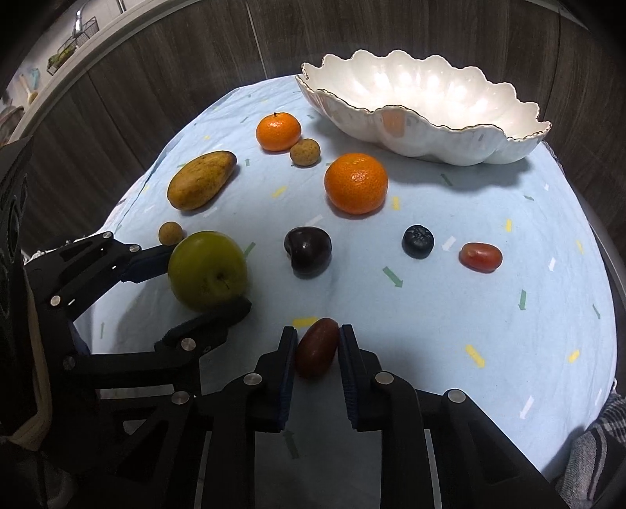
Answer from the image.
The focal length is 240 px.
What distance is the spot at pixel <494, 132> from the camera at? Round it.

About 0.11 m from the camera.

Any idea how far the spot at pixel <222, 383> is from the spot at pixel <494, 132>? Round it.

It comes to 0.23 m.

Tell me whether the spot at pixel <371, 444> is closer to the camera than the spot at pixel <222, 383>.

Yes

From the camera, how far is the spot at pixel <284, 267>? Round it.

Its depth is about 0.15 m.

Say which is more distant from the camera: the spot at pixel <254, 122> or the spot at pixel <340, 442>.

It would be the spot at pixel <254, 122>.

Say the depth of the spot at pixel <234, 344>. Round it.

0.13 m, roughly.

